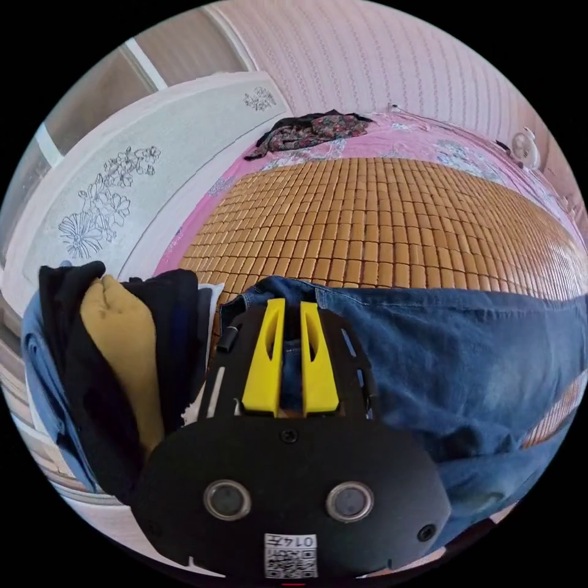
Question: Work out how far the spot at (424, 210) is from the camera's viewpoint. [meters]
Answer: That's 0.296m.

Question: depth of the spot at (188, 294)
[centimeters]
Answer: 25.9cm from the camera.

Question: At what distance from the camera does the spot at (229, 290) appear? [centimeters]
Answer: It's 35.7cm away.

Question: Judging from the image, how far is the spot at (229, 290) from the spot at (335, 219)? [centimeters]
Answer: 28.3cm or so.

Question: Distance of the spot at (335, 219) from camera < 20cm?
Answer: no

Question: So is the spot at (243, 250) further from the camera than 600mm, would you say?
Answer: no

